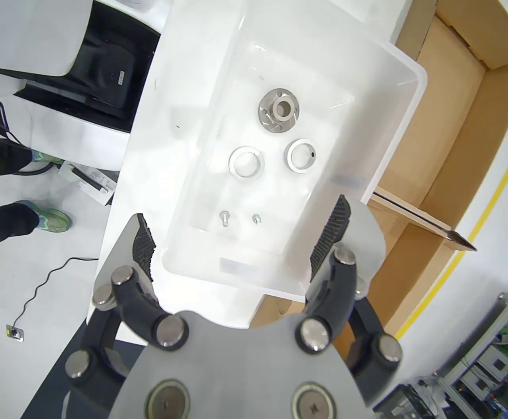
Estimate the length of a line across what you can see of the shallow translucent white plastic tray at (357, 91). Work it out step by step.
Physical size: about 29.9 cm
Edge pixels: (251, 286), (344, 12)
Apparent size = sqrt((344 - 251)^2 + (286 - 12)^2) = 289 px
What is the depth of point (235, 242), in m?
0.313
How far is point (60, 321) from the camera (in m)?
1.102
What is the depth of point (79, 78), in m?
0.503
